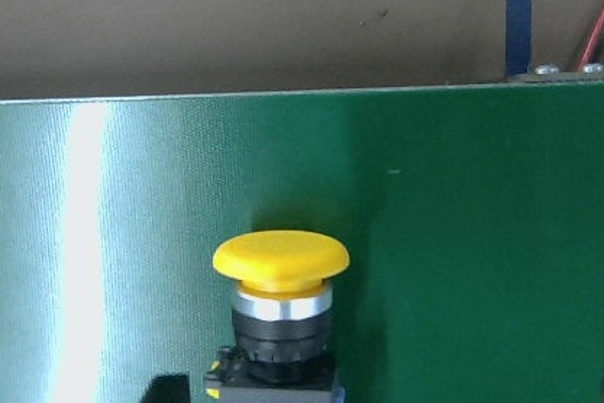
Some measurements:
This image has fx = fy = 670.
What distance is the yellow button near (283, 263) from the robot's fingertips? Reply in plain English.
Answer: 0.049 m away.
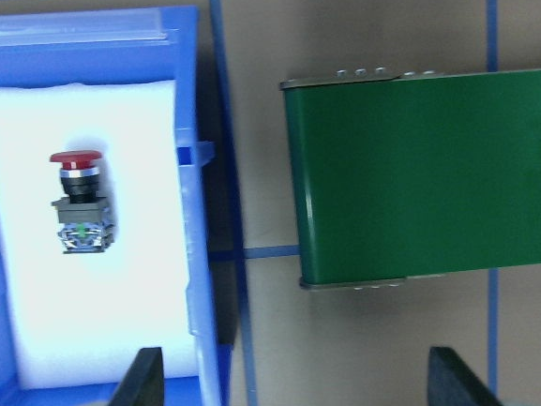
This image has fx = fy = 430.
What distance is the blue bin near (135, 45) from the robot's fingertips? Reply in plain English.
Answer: 0.248 m away.
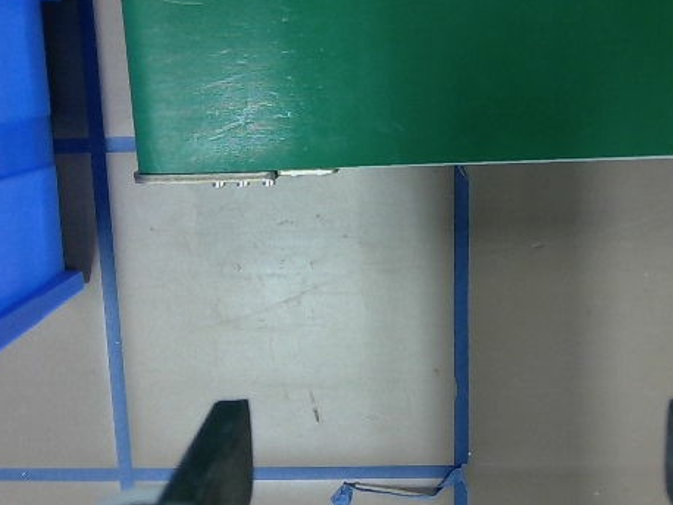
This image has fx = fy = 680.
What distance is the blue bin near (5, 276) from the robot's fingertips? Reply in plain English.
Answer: 0.335 m away.
